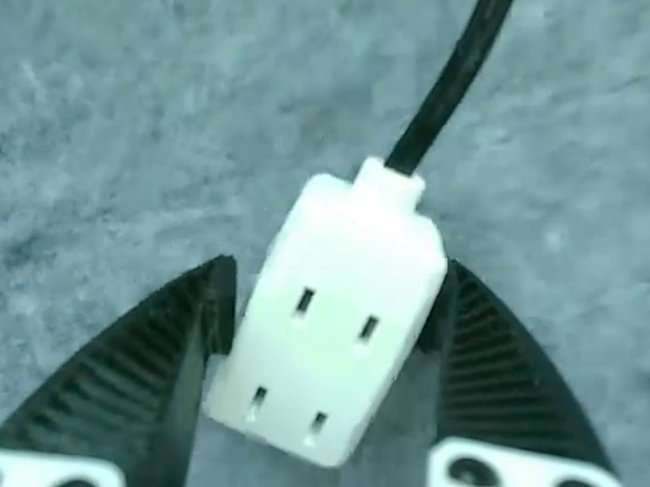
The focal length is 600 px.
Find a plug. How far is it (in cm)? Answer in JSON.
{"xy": [350, 280], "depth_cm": 10.6}
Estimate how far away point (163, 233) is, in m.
0.142
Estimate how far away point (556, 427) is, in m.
0.083
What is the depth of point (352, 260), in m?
0.106
